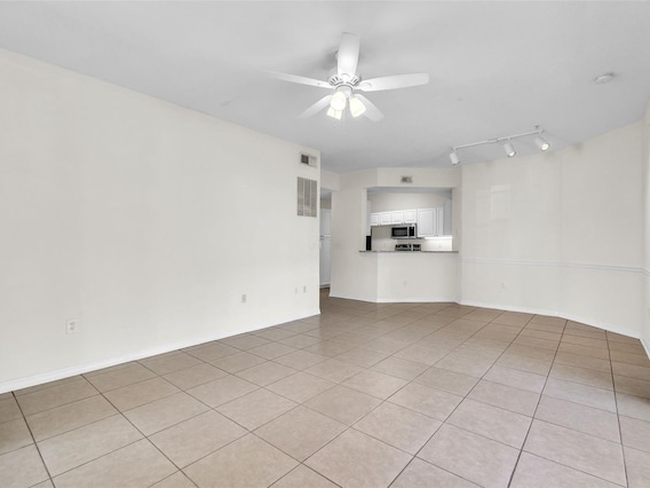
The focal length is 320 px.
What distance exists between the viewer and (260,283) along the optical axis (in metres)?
4.51

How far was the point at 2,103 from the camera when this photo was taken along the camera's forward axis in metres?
2.59

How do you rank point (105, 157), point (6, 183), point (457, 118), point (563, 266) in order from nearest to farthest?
point (6, 183), point (105, 157), point (457, 118), point (563, 266)

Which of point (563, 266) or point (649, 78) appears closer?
point (649, 78)

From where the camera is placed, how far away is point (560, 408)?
235cm

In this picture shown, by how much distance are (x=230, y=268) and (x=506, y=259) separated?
4791mm

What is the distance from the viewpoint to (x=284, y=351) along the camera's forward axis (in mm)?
3603

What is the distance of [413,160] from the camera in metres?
5.91

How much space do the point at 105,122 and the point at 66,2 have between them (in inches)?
45.6

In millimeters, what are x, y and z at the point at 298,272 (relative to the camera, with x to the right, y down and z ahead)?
(-418, 444, 5067)

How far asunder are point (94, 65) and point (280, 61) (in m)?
1.64

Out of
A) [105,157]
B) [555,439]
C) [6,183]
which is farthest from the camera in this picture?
[105,157]

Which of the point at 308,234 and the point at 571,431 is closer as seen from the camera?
the point at 571,431

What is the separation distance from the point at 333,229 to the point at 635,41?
5413mm

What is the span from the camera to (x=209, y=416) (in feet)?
7.41

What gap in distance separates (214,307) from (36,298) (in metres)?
1.67

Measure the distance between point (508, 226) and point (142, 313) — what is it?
5.82 metres

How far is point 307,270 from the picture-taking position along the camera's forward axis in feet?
17.2

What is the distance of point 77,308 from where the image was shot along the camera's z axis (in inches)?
115

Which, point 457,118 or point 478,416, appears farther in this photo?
point 457,118

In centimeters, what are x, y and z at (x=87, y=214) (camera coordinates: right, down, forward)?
(-218, -27, 299)

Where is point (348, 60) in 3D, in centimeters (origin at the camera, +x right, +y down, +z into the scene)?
(17, -131, 228)

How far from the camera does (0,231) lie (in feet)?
8.42
